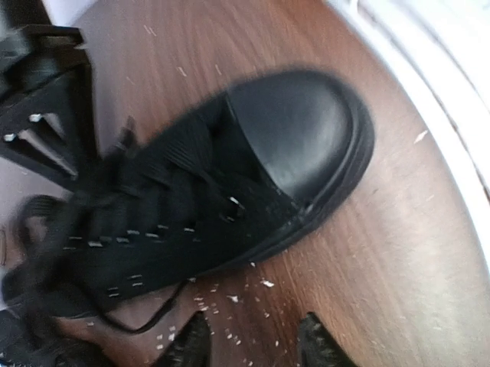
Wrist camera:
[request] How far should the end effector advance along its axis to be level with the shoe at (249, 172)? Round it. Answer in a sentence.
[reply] The gripper's remaining advance to be level with the shoe at (249, 172) is 3 cm.
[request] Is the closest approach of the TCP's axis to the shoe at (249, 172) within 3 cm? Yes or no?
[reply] No.
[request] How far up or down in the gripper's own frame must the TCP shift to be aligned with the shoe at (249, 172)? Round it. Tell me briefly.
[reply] Move the gripper 5 cm up.
